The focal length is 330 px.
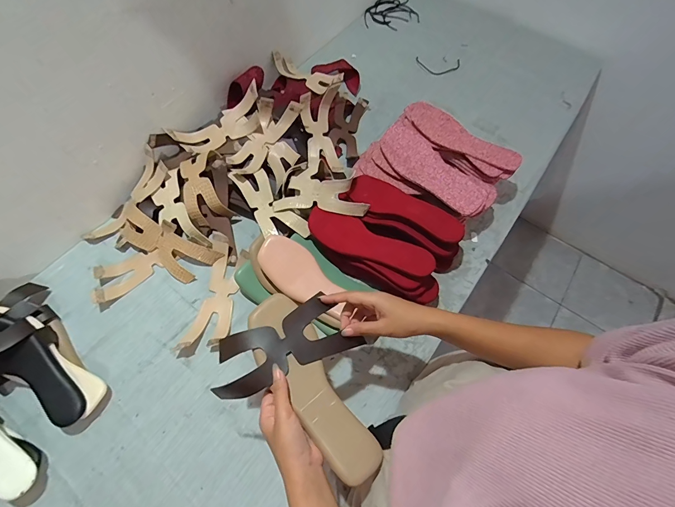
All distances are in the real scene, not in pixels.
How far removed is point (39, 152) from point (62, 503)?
0.528 metres

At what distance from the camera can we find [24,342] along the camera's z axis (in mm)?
516

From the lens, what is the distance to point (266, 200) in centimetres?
67.9

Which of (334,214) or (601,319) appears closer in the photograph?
(334,214)

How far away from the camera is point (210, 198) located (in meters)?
0.640

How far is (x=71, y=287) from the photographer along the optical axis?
627 millimetres

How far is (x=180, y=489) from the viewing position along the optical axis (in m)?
0.490

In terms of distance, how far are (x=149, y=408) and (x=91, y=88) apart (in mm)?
526

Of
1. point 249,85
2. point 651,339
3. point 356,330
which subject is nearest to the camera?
point 651,339

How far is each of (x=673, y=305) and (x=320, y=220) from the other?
5.431ft

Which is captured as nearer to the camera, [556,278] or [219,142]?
[219,142]

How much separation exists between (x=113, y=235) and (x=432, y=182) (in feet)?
2.108

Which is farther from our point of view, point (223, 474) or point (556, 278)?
point (556, 278)

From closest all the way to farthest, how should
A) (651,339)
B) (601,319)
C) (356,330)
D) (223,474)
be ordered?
1. (651,339)
2. (356,330)
3. (223,474)
4. (601,319)

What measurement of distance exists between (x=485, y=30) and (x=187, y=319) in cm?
119.1

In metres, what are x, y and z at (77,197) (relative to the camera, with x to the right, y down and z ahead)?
(-0.481, -0.103, 0.621)

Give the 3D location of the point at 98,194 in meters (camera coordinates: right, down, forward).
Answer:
(-0.459, -0.113, 0.643)

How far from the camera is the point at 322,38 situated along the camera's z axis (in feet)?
3.143

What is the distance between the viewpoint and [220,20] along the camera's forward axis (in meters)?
0.660

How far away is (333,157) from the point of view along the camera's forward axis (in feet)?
2.504

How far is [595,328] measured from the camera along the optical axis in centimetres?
134.9

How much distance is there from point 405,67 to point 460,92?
167 mm

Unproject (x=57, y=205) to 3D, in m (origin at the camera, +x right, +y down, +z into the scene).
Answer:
(-0.504, -0.087, 0.603)
